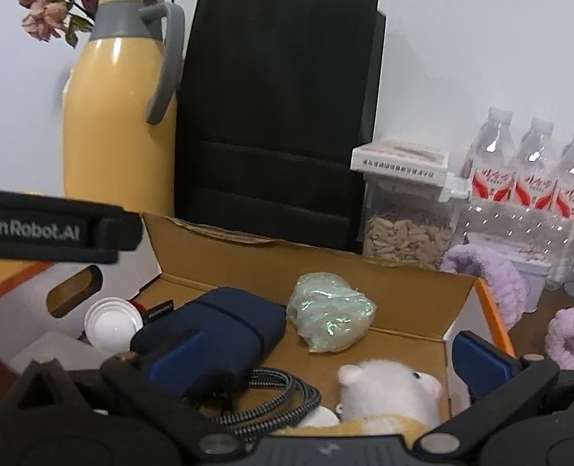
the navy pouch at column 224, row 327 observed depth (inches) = 9.4
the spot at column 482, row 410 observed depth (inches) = 2.4
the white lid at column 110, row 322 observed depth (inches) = 8.8
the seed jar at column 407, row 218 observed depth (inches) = 15.6
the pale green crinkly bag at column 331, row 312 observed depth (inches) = 10.5
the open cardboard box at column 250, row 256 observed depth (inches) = 13.3
